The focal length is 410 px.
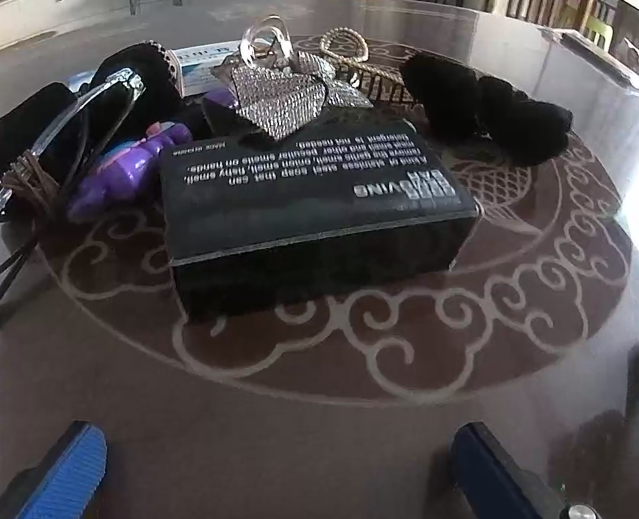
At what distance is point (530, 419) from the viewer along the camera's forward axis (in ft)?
0.431

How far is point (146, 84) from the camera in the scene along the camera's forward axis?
0.634ft

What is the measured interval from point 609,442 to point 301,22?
1.491ft

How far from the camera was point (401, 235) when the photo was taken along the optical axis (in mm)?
140

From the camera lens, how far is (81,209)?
0.169m

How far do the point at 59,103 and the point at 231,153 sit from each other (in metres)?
0.109

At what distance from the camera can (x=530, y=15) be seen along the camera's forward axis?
1883 mm

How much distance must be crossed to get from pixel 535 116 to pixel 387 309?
0.512ft

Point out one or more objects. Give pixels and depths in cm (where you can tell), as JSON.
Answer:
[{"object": "black box", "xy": [312, 211], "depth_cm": 13.4}, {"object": "dark round table", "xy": [288, 446], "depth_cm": 12.1}, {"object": "blue-white box", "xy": [206, 63]}, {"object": "silver rhinestone bow", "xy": [278, 95], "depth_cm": 17.0}, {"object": "black velvet scrunchie", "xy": [488, 110], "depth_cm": 21.7}, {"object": "purple toy", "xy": [124, 167], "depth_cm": 16.2}]

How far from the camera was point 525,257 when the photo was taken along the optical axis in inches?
7.32

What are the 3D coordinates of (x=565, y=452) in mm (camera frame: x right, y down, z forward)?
(95, 68, 123)

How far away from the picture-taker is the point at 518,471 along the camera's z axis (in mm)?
82

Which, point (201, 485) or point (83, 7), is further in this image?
point (83, 7)

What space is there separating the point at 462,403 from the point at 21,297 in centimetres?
18.6

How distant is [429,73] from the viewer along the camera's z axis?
21.6 centimetres

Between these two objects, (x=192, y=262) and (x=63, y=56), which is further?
(x=63, y=56)

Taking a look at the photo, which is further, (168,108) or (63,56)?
(63,56)

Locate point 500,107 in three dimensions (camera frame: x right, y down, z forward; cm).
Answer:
(10.7, -9.1, 21.5)
